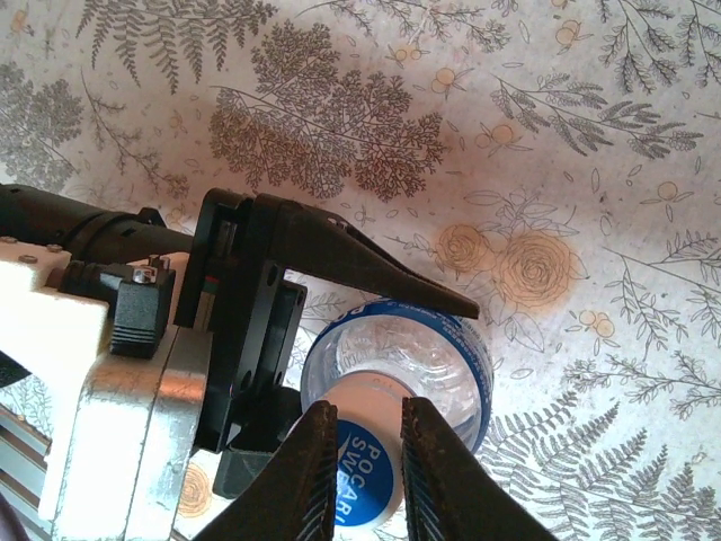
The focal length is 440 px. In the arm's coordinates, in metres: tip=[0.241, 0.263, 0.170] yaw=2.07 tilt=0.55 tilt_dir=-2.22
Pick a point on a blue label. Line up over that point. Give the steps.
Blue label: pixel (364, 478)
Going straight down, the gripper lands at: (371, 421)
Gap right in the image ≈ -0.001 m
Gap up in the image ≈ -0.011 m
Image right, in the arm's axes = (cos(yaw), sin(yaw)) = (cos(2.07), sin(2.07)) = (-0.479, 0.878)
Image up, in the arm's axes = (-sin(yaw), cos(yaw)) = (-0.878, -0.479)
Move = gap right · image right + gap up · image up = -0.001 · (-0.479, 0.878) + (-0.011) · (-0.878, -0.479) = (0.010, 0.004) m
Target = tip + move = (0.241, 0.263) + (0.010, 0.004) = (0.251, 0.267) m
Distance to move = √(0.010² + 0.004²) = 0.011 m
Already lined up (within 0.02 m)? 0.011 < 0.02, so yes
